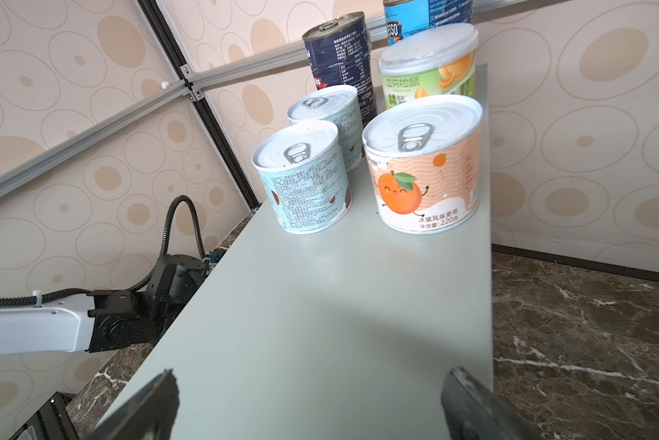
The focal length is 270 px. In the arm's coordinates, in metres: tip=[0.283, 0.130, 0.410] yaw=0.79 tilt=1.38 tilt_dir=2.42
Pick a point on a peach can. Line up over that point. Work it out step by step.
Peach can: pixel (422, 145)
Going straight down, the gripper lands at: (342, 437)
Offset right in the image ~ 0.075 m
Offset up in the image ~ 0.116 m
Image right, in the arm's axes = (cos(yaw), sin(yaw)) = (cos(0.79), sin(0.79)) = (0.704, 0.710)
Image up, in the arm's axes = (-sin(yaw), cos(yaw)) = (-0.710, 0.704)
Move = offset right * image right + offset up * image up = 0.075 * (0.704, 0.710) + 0.116 * (-0.710, 0.704) = (-0.030, 0.135) m
New position = tip + move = (0.283, 0.130) + (-0.030, 0.135) = (0.253, 0.265) m
Distance to move = sqrt((-0.030)**2 + 0.135**2) = 0.138 m
Already lined up (within 0.02 m)? 0.138 >= 0.02, so no
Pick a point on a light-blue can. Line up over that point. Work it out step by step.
Light-blue can: pixel (297, 161)
Going straight down, the gripper lands at: (342, 437)
Offset right in the image ~ -0.006 m
Offset up in the image ~ 0.149 m
Image right, in the arm's axes = (cos(yaw), sin(yaw)) = (cos(0.79), sin(0.79)) = (0.704, 0.710)
Image up, in the arm's axes = (-sin(yaw), cos(yaw)) = (-0.710, 0.704)
Move = offset right * image right + offset up * image up = -0.006 * (0.704, 0.710) + 0.149 * (-0.710, 0.704) = (-0.110, 0.101) m
New position = tip + move = (0.283, 0.130) + (-0.110, 0.101) = (0.173, 0.231) m
Distance to move = sqrt((-0.110)**2 + 0.101**2) = 0.149 m
Already lined up (within 0.02 m)? 0.149 >= 0.02, so no
